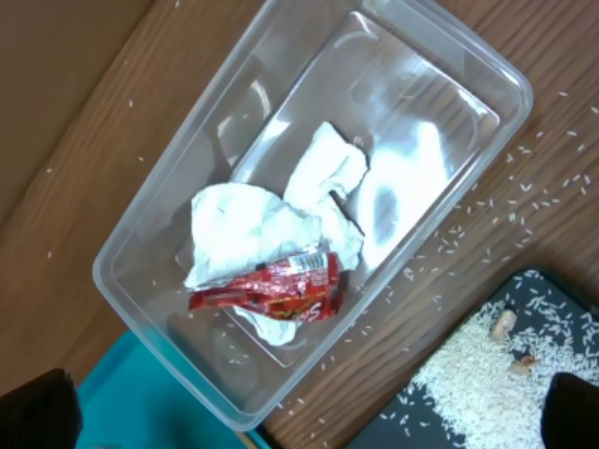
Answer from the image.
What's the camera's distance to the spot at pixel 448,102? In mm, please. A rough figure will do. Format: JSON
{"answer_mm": 389}
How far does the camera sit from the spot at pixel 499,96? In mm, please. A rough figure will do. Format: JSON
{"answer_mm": 371}
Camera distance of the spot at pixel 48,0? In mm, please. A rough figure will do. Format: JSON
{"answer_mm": 402}
